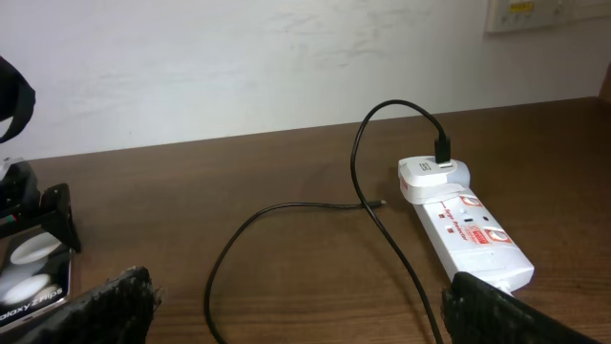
Query: How distant is the phone from the gripper fingertips? A rough figure will do.
Result: 408 mm.
